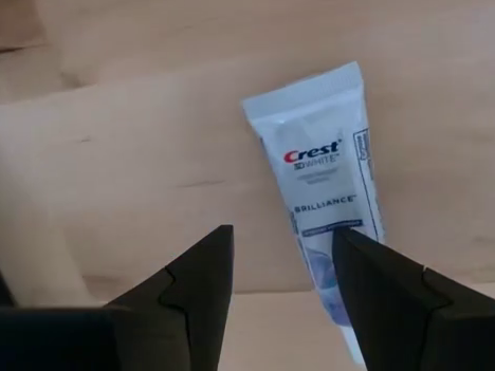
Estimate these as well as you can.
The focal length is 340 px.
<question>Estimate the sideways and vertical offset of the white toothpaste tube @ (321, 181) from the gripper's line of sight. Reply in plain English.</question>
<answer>Needs 1.1 cm to the right and 1.9 cm up to point at the white toothpaste tube @ (321, 181).</answer>
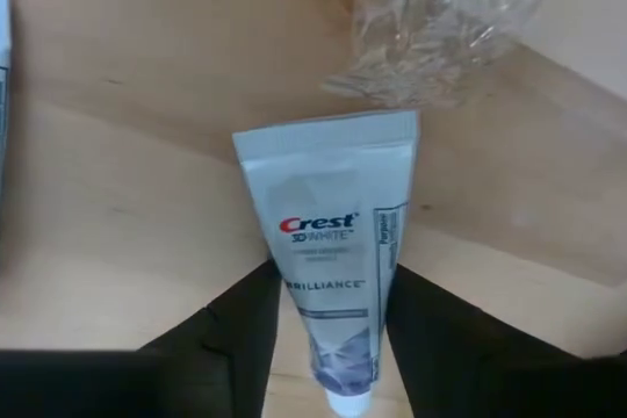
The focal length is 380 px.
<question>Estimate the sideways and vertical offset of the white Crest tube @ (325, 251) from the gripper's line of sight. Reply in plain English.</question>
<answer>Needs 0.5 cm to the left and 1.9 cm up to point at the white Crest tube @ (325, 251).</answer>
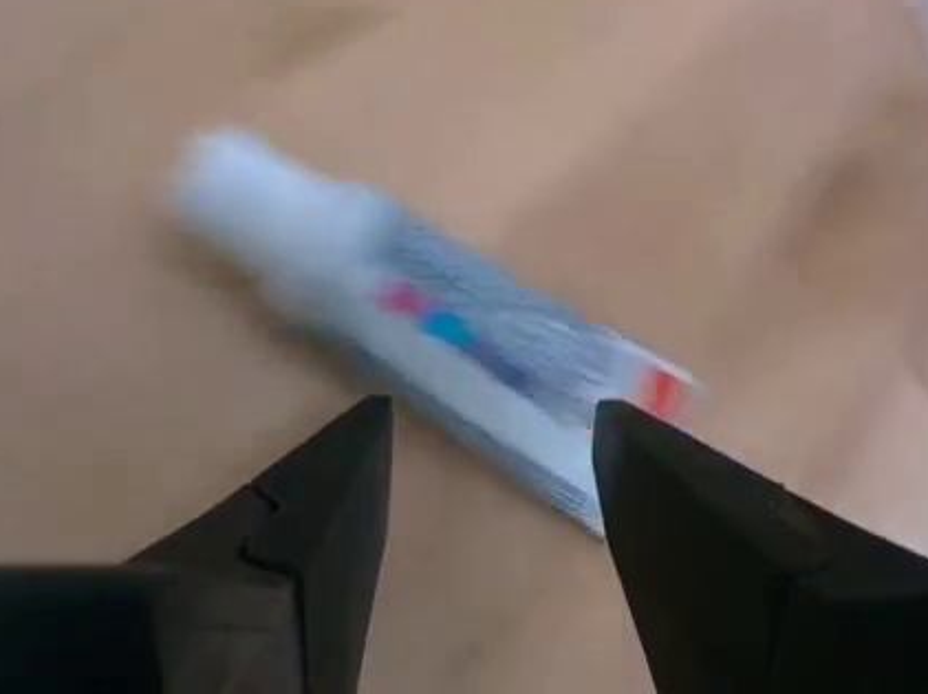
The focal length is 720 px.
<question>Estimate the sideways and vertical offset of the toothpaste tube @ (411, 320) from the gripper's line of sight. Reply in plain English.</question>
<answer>Needs 1.5 cm to the left and 1.6 cm up to point at the toothpaste tube @ (411, 320).</answer>
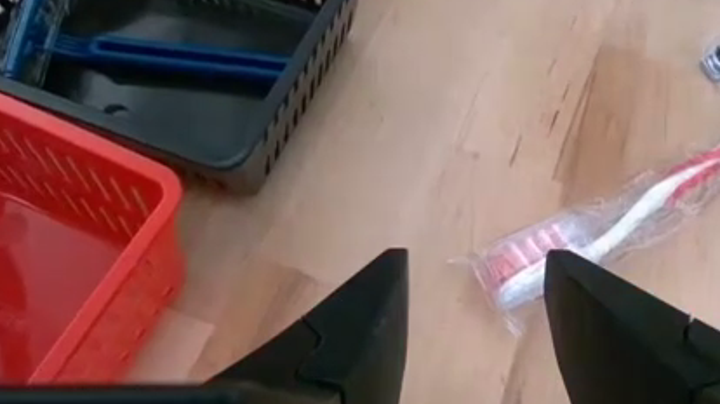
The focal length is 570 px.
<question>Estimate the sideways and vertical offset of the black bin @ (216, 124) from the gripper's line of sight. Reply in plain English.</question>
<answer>Needs 9.0 cm to the left and 0.4 cm up to point at the black bin @ (216, 124).</answer>
